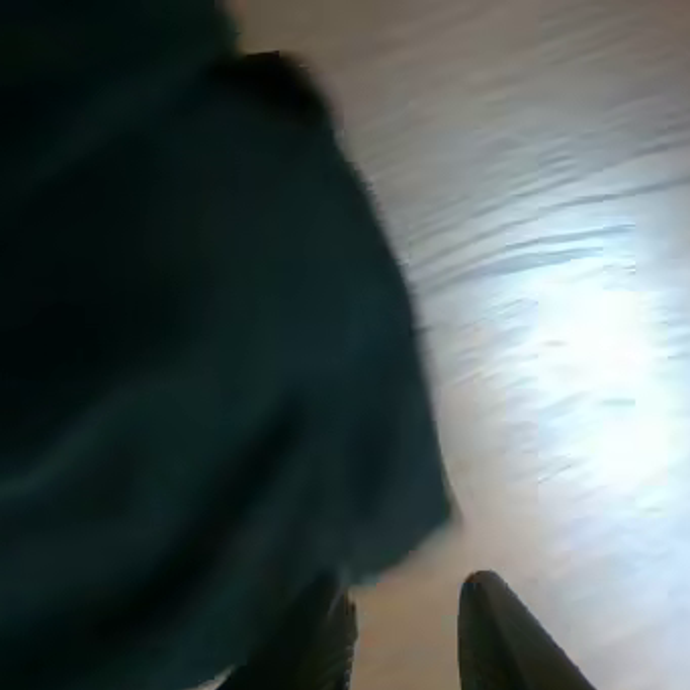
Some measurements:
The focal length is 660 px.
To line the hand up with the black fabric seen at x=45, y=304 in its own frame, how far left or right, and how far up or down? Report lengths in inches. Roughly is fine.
left 3 inches, then up 1 inch
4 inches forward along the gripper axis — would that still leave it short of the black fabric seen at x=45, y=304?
no
